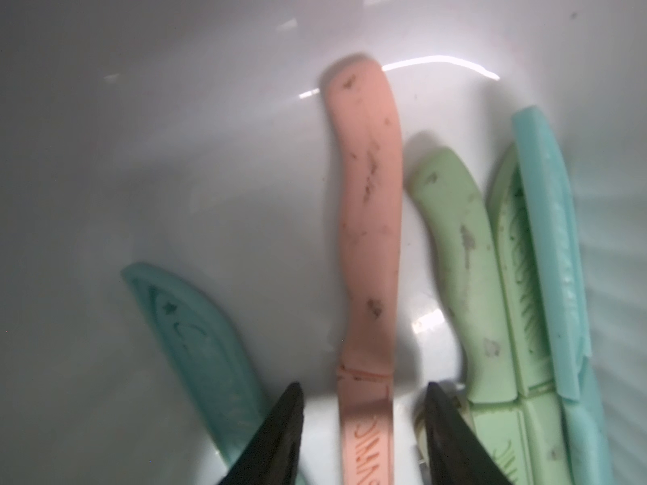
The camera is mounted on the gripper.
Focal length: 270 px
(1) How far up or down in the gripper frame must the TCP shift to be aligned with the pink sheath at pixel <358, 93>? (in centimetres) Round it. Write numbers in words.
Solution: up by nine centimetres
